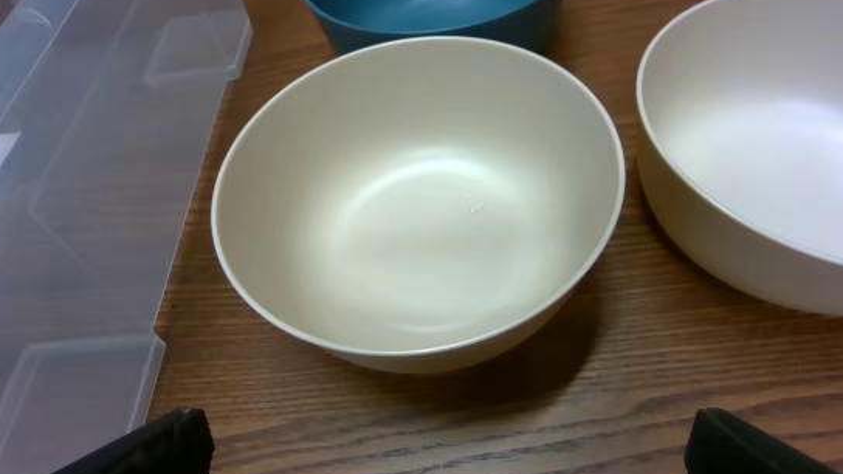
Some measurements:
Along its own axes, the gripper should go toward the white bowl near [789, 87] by 0.19 meters to the right and 0.04 meters up.
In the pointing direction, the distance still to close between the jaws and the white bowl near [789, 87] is 0.21 meters.
